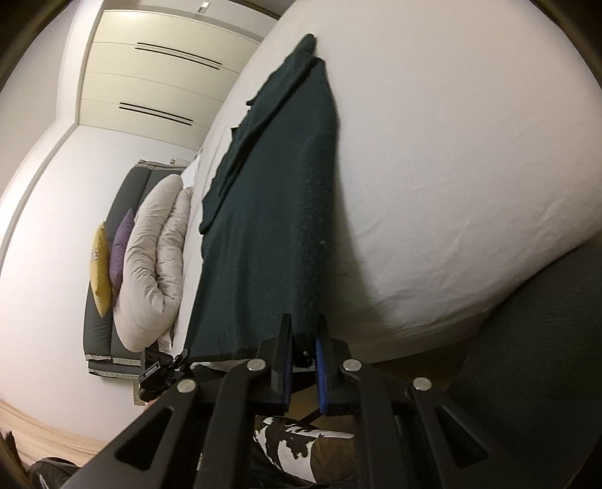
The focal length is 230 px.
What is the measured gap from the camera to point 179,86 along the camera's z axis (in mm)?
1767

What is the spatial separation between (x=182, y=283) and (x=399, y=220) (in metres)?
0.99

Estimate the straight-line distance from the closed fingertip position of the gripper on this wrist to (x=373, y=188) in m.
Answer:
0.10

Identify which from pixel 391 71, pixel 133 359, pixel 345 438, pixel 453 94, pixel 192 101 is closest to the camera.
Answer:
pixel 453 94

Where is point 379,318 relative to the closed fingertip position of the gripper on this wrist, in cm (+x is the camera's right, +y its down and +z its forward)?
(4.9, 0.0, 0.8)

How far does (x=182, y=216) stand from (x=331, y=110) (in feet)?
3.68

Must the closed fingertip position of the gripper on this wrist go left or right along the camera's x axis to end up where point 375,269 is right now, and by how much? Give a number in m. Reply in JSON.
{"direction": "right", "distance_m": 0.044}

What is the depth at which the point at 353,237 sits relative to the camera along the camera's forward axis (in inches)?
5.95

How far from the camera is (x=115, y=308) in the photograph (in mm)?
964

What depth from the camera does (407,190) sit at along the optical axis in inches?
4.73

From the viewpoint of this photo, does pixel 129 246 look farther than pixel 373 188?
Yes

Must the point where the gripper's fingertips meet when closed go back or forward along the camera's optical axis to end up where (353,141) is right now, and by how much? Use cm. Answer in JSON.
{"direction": "forward", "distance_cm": 3.8}

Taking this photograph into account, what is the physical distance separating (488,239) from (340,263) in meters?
0.10

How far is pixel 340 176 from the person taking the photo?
0.560 ft

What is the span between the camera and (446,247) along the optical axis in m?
0.10

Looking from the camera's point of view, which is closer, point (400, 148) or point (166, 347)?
point (400, 148)

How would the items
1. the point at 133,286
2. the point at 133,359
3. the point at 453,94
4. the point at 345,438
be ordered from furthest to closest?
the point at 133,359 > the point at 133,286 > the point at 345,438 > the point at 453,94

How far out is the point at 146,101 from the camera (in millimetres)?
1751

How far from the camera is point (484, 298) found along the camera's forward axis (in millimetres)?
93

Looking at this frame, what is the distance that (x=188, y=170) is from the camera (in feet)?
5.56

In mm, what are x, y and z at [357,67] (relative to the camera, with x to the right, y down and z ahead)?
(61, -206, 179)

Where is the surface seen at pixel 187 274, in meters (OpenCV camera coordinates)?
(-0.457, 0.059, 0.856)

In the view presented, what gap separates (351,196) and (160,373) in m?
0.53

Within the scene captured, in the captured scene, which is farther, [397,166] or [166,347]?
[166,347]

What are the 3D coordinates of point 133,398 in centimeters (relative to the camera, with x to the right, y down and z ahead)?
(-116.0, 96.7, 107.5)

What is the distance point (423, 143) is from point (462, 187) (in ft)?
0.13

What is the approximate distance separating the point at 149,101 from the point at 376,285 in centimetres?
305.6
